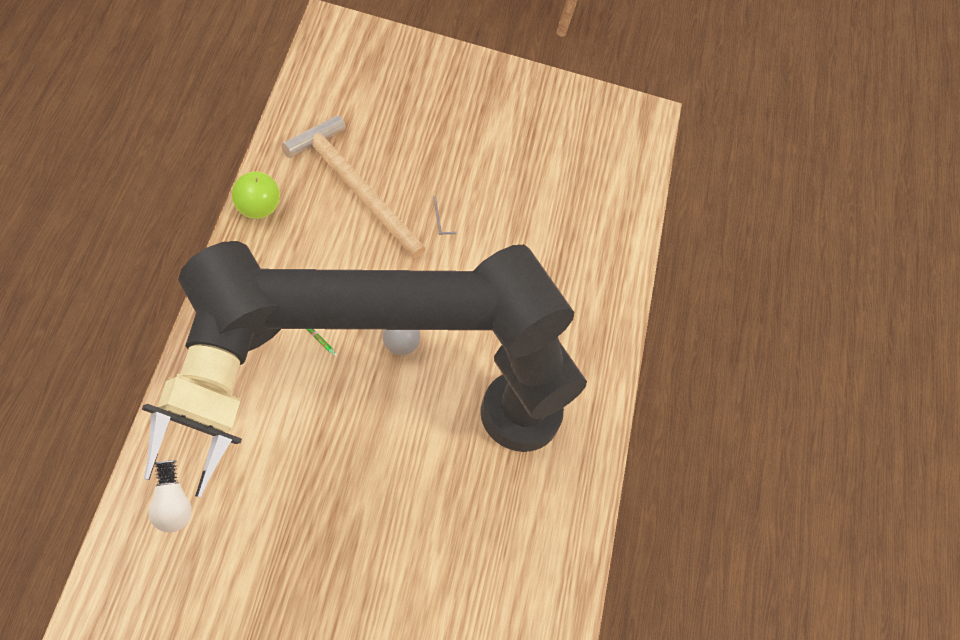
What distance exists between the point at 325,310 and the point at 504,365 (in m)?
0.355

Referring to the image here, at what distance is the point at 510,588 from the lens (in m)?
1.635

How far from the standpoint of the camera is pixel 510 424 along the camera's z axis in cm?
172.6

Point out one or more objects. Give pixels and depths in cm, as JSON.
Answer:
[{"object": "ball", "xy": [401, 341], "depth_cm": 175.0}]

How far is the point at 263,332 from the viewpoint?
1394 millimetres

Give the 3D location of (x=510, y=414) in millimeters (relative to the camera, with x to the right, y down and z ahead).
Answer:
(44, 135, 1718)

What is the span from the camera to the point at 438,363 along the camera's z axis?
179.8cm

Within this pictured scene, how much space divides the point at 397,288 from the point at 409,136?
69.9 cm

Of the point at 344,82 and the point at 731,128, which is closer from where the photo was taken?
the point at 344,82

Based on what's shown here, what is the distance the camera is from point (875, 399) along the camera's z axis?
2.862 meters

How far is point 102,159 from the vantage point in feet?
9.274

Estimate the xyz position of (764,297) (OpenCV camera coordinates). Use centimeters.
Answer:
(70.3, -5.6, 296.3)

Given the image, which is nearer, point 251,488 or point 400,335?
point 251,488

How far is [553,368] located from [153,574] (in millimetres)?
585

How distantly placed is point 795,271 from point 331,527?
1.757 meters

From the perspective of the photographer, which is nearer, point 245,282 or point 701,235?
point 245,282

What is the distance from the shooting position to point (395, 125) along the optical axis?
2.023 meters

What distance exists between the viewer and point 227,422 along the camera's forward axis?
134.5 centimetres
